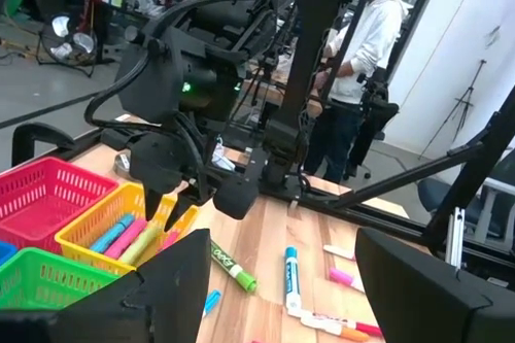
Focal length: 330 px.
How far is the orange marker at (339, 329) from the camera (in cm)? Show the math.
True span ~ 8.8 cm
Edges: (301, 317), (367, 339)
Apparent span = sqrt((367 - 301)**2 + (339 - 317)**2) = 70 px
Distance from the camera = focal length * true span / apparent span = 330 * 8.8 / 70 = 41.5 cm
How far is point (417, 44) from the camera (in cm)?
388.9
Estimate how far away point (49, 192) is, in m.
0.475
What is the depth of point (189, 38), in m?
0.274
